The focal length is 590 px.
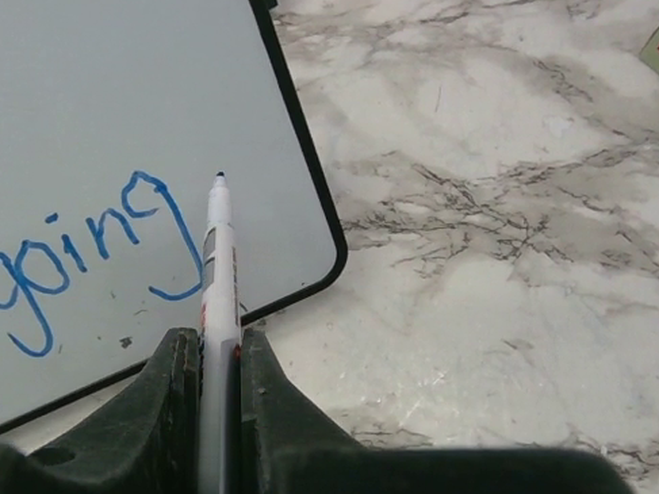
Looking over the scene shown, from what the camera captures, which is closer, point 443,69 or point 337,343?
point 337,343

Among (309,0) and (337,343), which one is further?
(309,0)

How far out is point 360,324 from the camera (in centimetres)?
31.6

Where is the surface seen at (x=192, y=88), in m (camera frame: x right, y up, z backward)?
(-0.053, 0.062, -0.226)

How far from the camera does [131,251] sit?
0.821 ft

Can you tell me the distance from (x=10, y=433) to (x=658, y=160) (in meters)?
0.377

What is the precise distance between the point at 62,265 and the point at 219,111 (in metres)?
0.095

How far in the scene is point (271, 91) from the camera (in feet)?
0.776

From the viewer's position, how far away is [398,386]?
0.303 metres

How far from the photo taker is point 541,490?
0.112 ft

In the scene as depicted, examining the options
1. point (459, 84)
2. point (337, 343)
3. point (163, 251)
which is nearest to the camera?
point (163, 251)

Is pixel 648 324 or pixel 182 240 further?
pixel 648 324

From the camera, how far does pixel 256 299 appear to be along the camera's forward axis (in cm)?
28.5

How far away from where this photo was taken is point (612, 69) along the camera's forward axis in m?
0.376

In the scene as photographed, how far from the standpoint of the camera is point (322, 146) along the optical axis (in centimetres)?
35.9

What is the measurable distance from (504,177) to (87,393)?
0.252m

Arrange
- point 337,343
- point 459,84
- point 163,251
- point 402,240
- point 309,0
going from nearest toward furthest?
point 163,251
point 337,343
point 402,240
point 459,84
point 309,0

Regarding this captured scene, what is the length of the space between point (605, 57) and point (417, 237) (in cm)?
16.3

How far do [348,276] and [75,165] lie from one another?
15.8cm

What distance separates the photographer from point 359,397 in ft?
0.987

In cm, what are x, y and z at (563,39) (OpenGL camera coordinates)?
(14.0, 12.6, -38.6)

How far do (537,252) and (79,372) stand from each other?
0.245 metres

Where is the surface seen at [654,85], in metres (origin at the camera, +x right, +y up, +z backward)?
(0.184, 0.092, -0.371)
